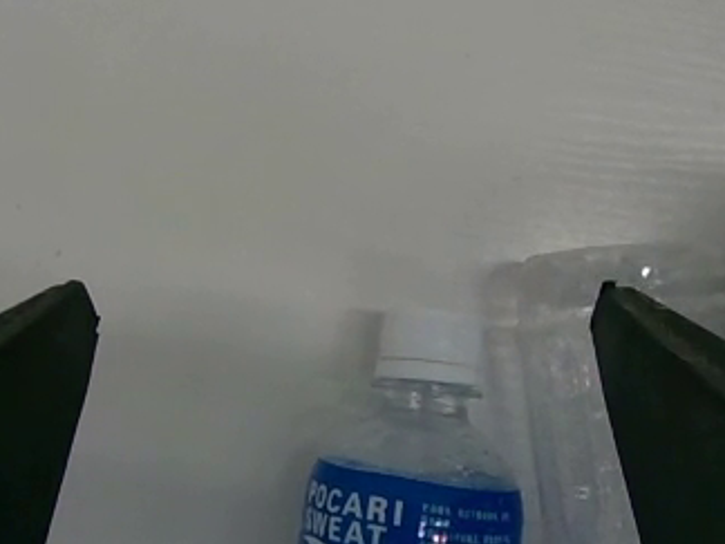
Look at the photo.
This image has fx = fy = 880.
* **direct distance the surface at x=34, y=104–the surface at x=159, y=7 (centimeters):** 5.4
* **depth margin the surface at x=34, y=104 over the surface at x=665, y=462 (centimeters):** 18.0
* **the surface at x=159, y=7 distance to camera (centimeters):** 29.7
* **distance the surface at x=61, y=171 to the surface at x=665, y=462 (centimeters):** 23.4
